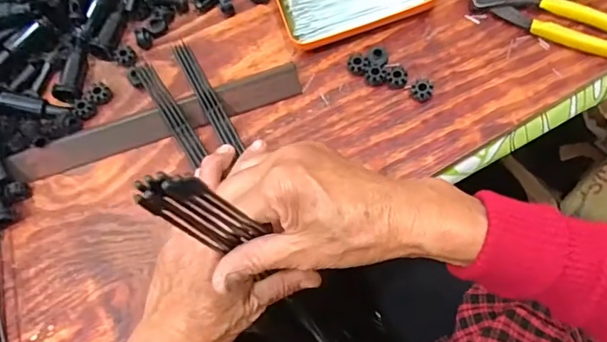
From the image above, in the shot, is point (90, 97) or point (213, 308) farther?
point (90, 97)

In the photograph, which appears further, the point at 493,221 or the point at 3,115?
the point at 3,115

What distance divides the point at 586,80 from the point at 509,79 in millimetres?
67

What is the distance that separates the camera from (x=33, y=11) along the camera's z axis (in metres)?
0.502

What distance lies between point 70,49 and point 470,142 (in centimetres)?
38.7

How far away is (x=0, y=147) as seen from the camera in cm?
47.0

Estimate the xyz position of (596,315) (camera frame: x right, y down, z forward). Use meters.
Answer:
(0.169, 0.083, 0.274)

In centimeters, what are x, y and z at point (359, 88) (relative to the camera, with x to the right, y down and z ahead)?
(5.2, -7.5, 46.2)

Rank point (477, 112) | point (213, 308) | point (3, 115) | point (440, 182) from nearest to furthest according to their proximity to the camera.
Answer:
point (440, 182), point (213, 308), point (477, 112), point (3, 115)

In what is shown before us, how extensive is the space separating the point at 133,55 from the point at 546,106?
0.388m

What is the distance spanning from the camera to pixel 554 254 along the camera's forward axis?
0.899ft

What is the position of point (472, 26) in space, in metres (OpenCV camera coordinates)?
(0.160, -0.136, 0.468)

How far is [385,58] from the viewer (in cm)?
46.2

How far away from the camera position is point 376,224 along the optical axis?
0.284m

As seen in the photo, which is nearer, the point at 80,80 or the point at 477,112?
the point at 477,112

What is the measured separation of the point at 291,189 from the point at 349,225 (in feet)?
0.125

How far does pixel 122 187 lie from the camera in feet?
1.532

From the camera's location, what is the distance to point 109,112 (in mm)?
499

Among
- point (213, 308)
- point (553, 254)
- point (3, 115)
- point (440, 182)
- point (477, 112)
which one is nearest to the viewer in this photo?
point (553, 254)

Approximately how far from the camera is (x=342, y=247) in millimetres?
287

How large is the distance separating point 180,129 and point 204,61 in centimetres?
8.0

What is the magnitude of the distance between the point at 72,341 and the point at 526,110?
0.424 meters

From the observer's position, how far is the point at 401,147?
0.437 metres
